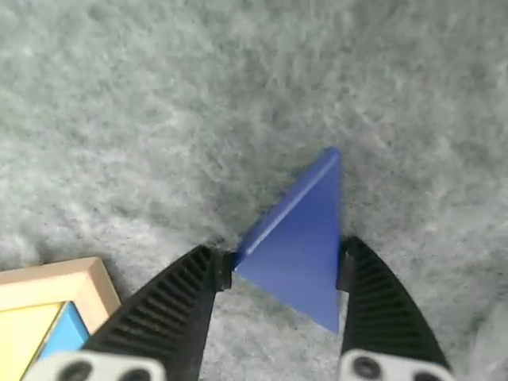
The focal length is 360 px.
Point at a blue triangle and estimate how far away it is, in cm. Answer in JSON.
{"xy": [288, 253], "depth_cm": 11.0}
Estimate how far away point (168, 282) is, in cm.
9.8
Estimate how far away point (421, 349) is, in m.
0.08
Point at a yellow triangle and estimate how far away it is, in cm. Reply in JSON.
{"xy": [25, 327], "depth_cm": 12.5}
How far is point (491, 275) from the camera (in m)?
0.12
